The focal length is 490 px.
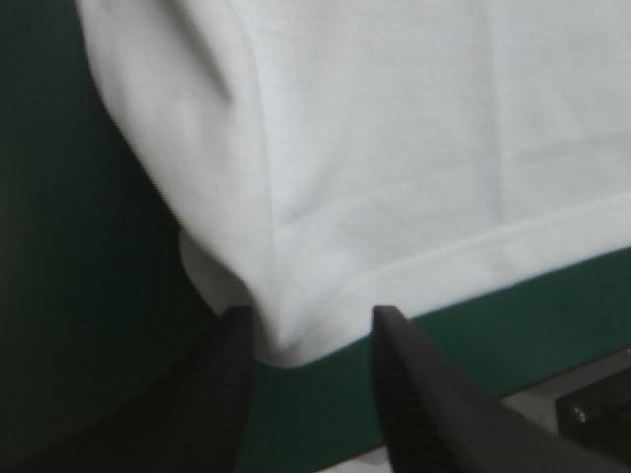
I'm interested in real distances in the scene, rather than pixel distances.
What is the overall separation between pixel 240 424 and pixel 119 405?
0.071 m

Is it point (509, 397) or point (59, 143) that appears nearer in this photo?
point (59, 143)

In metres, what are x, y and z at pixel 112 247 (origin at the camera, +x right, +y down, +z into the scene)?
(-0.059, 0.011, 0.145)

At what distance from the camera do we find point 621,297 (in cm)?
20.6

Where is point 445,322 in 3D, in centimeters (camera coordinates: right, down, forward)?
(5.1, 4.2, 18.5)

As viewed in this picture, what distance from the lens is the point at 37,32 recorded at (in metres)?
0.128

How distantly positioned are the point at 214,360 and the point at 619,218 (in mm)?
178

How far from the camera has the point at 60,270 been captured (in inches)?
5.60

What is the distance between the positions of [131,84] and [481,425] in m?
0.116

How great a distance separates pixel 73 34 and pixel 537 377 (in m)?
0.207

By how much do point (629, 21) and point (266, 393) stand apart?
186mm

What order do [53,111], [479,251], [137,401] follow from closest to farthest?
[137,401] < [53,111] < [479,251]

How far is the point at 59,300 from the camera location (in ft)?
0.473

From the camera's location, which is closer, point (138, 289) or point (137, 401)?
point (137, 401)

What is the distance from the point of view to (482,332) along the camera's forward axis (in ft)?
0.626

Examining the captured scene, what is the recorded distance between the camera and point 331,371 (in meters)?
0.174

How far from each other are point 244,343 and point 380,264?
0.081 m

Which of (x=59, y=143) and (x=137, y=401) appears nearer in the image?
(x=137, y=401)

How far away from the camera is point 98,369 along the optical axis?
0.152 metres

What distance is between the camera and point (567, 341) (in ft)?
0.668

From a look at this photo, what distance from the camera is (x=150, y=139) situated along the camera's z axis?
135mm

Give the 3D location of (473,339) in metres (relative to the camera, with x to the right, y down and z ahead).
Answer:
(0.063, 0.050, 0.190)

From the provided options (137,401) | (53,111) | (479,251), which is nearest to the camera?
(137,401)
